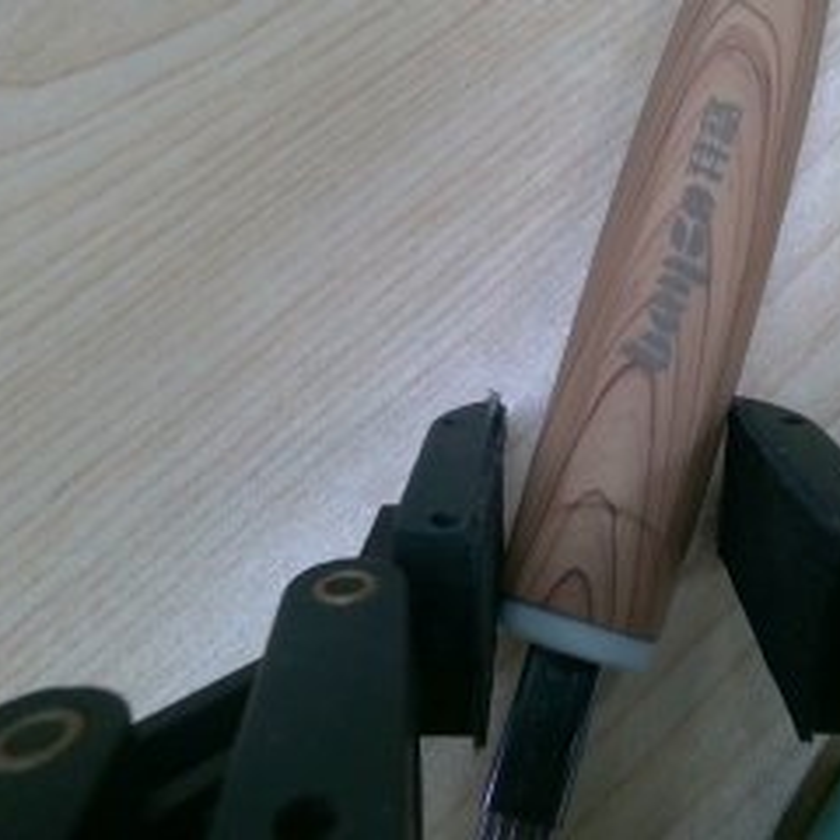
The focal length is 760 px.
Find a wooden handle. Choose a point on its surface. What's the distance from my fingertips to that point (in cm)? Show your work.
Where the fingertips would meet: at (601, 470), depth ≈ 11.4 cm
Wooden handle: at (666, 309), depth ≈ 8.7 cm
Ahead = object depth - fingertip depth = 8.7 - 11.4 = -2.7 cm
Right of the fingertips ≈ 0.5 cm
Down from the fingertips ≈ -2.0 cm
Straight-line distance = sqrt(ahead^2 + right^2 + down^2) = sqrt((-2.7)^2 + 0.5^2 + (-2.0)^2) = 3.4 cm
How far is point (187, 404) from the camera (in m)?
0.118
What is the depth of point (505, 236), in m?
0.120
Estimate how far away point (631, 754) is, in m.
0.108
